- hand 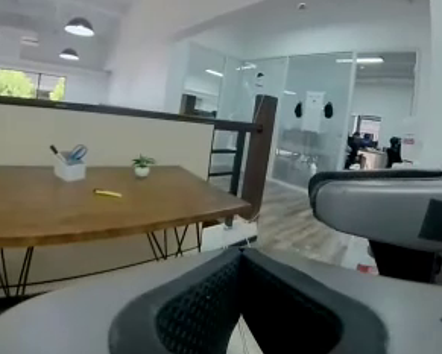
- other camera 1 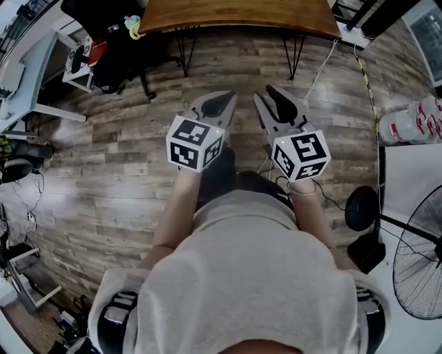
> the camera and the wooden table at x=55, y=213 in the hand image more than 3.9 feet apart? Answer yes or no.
no
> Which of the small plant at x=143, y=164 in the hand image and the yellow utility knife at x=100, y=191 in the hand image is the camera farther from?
the small plant
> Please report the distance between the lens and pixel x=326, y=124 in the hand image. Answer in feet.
10.9 feet
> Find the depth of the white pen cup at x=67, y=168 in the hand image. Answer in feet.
2.6 feet
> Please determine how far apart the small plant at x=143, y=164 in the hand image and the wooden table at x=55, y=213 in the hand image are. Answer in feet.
1.5 feet
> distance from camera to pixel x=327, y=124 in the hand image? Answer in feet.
10.8 feet
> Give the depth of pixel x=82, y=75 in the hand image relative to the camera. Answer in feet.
18.2 feet
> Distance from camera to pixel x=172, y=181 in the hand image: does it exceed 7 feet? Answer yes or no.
no
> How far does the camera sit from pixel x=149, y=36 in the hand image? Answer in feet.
11.7 feet
